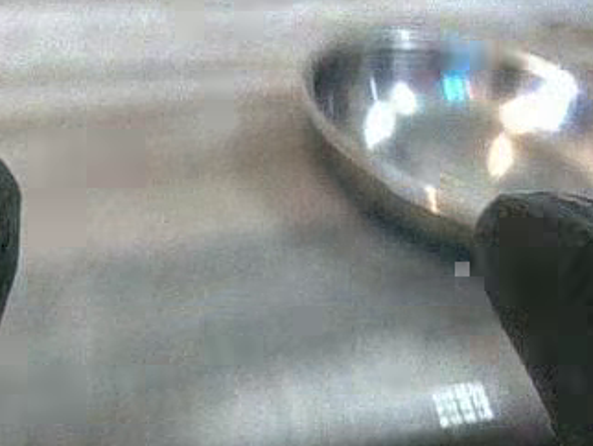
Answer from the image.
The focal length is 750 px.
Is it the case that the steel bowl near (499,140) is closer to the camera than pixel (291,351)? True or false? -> false
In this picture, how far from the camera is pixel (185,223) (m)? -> 0.25
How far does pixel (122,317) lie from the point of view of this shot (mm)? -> 214
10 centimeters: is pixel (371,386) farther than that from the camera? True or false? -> true
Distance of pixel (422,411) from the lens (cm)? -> 22
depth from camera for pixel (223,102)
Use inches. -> 13
